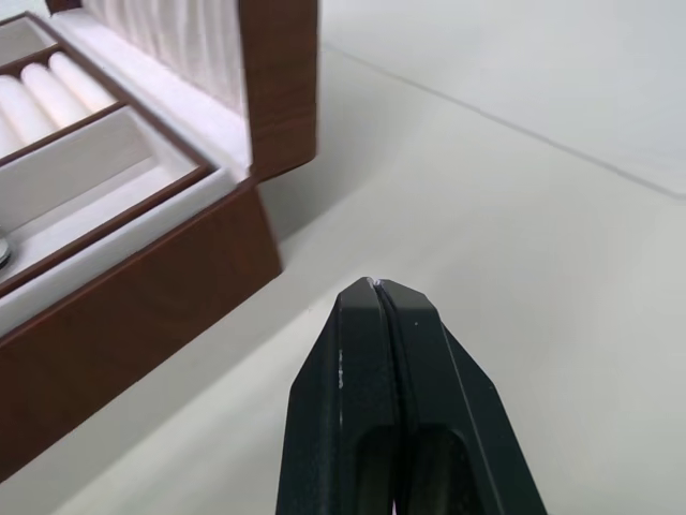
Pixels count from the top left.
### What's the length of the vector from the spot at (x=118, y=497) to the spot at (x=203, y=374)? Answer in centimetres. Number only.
4

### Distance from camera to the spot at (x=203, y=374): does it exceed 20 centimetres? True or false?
false

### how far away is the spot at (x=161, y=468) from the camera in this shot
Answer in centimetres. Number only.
14

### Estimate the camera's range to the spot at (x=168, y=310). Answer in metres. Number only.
0.15

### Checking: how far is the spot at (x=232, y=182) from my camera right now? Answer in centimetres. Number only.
14

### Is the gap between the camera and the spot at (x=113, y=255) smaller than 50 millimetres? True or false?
false

